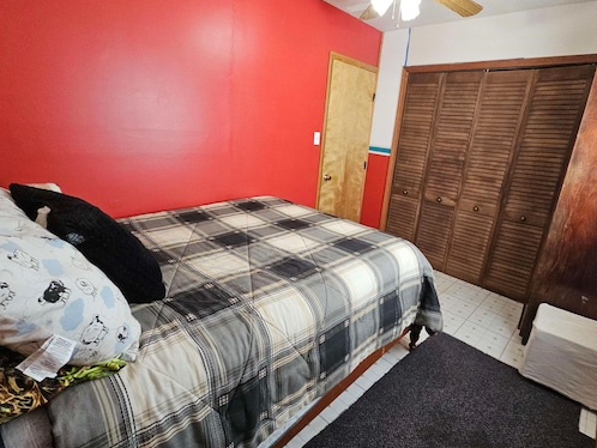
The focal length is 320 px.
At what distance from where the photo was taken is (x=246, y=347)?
3.45 ft

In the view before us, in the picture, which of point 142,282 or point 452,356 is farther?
point 452,356

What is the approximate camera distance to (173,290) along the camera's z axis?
1245 millimetres

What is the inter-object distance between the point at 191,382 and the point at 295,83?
8.01ft

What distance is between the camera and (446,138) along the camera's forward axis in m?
2.98

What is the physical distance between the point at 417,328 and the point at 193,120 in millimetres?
2000

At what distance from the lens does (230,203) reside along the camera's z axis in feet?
8.13

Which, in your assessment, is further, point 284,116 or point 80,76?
point 284,116

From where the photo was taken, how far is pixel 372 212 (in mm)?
3709

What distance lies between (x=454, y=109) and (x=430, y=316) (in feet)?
6.67

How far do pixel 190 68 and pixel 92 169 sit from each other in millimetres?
871

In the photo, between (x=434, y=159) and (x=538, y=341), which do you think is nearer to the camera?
(x=538, y=341)

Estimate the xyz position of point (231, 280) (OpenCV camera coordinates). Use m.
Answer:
(-0.27, 0.23, 1.34)

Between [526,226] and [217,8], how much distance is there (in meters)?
2.93

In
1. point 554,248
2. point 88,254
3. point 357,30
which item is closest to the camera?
point 88,254

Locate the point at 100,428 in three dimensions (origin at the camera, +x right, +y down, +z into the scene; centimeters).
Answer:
(-45, 46, 77)

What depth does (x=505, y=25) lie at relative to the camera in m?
2.53

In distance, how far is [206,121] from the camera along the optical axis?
2.27m

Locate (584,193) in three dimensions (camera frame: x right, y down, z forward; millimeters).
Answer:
(1716, -186, 1862)

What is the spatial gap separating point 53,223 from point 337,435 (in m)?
1.44

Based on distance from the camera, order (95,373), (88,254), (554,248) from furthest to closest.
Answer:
(554,248) → (88,254) → (95,373)

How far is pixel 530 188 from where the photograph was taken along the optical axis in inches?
102
